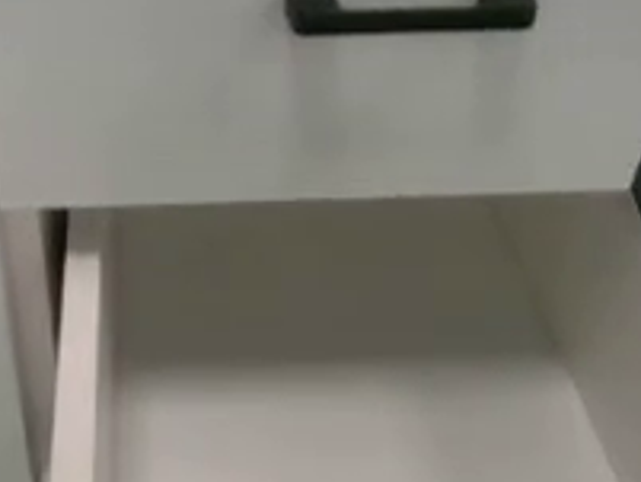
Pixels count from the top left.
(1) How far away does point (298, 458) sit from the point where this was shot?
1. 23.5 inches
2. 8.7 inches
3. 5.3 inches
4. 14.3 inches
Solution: 1
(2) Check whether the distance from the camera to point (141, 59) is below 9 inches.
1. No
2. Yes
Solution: 1
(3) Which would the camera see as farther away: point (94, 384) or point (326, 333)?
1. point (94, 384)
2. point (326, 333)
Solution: 2
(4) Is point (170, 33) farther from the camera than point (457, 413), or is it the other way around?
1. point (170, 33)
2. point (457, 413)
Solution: 2
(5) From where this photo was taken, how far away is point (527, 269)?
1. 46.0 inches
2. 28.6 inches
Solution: 2
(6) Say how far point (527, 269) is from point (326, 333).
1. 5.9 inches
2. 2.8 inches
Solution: 1
